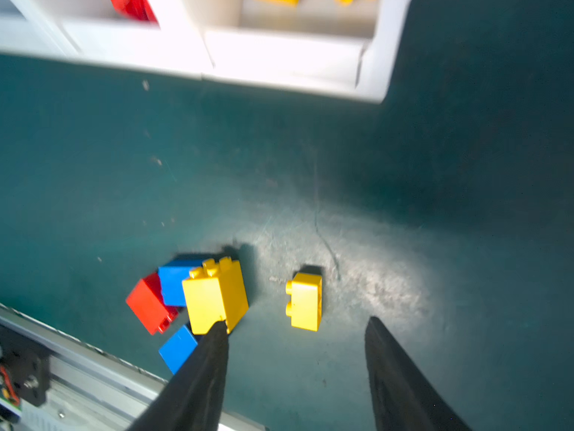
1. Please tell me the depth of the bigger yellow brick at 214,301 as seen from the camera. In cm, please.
18.0cm
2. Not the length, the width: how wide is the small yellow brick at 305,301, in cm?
2.3cm
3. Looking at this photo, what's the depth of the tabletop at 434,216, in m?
0.160m
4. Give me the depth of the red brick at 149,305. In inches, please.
8.6in
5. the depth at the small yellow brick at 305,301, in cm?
17.6cm
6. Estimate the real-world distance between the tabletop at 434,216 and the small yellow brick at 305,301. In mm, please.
101mm
